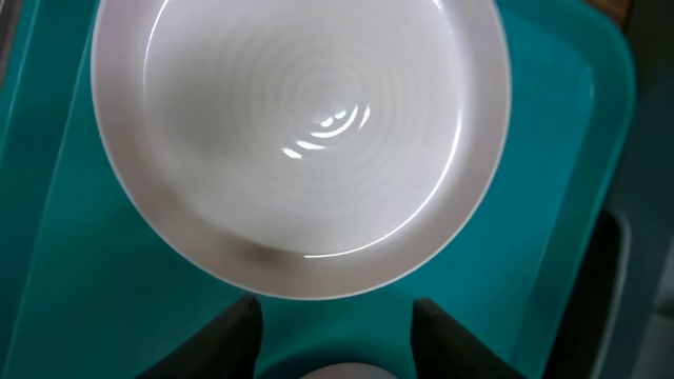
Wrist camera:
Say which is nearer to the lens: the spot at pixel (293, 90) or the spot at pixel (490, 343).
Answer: the spot at pixel (293, 90)
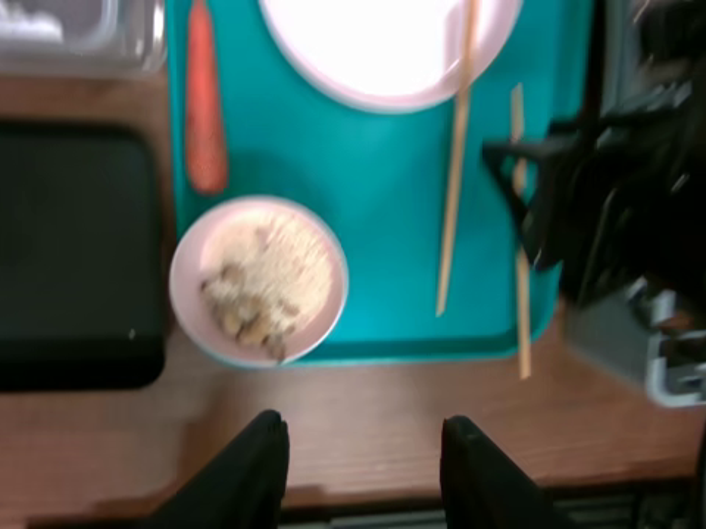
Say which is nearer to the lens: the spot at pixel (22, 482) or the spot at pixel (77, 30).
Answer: the spot at pixel (77, 30)
